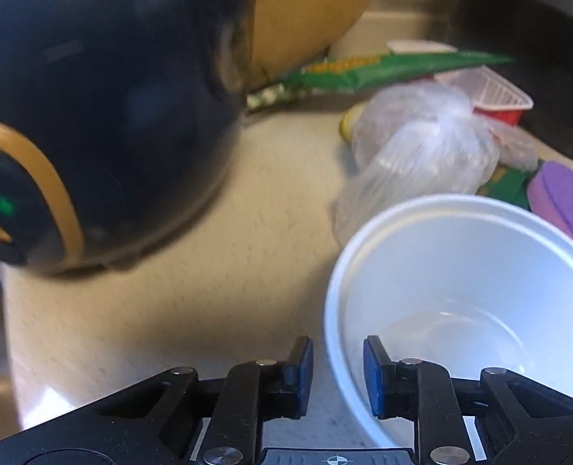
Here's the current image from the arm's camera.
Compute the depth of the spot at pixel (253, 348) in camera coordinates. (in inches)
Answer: 8.0 inches
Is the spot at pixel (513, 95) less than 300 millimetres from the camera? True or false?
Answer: false
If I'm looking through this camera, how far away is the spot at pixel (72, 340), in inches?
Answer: 7.8 inches
